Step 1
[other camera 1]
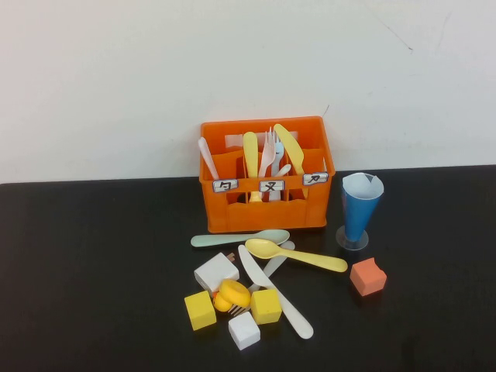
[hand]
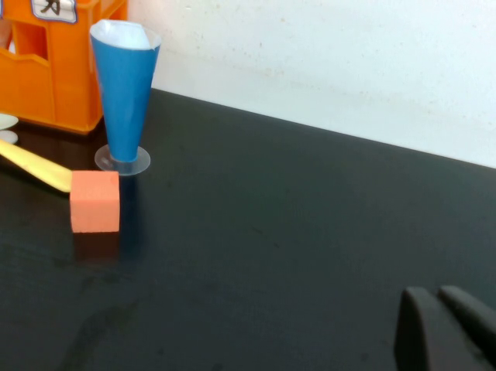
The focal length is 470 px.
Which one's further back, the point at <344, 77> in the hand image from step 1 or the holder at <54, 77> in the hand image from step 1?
point at <344, 77> in the hand image from step 1
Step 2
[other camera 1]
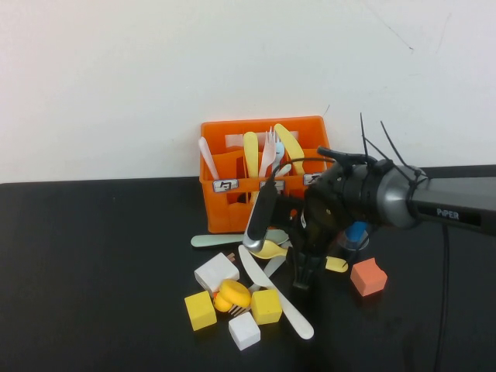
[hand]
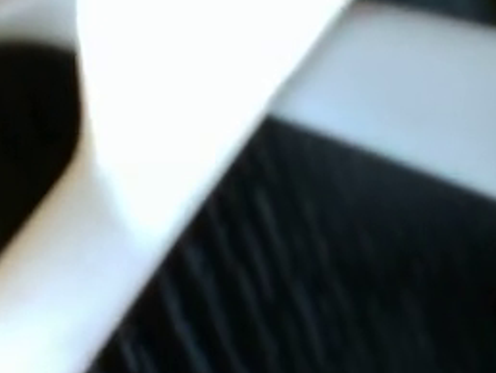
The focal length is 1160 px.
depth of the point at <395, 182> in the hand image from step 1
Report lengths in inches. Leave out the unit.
21.2
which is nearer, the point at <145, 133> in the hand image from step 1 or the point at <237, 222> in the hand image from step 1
point at <237, 222> in the hand image from step 1
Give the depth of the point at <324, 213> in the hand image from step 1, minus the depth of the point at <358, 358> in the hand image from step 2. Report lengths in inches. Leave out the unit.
13.2
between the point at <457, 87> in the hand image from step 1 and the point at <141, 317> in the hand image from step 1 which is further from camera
point at <457, 87> in the hand image from step 1
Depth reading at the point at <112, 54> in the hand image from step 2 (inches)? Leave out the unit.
4.6
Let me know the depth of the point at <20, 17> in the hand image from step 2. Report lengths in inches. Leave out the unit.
4.5
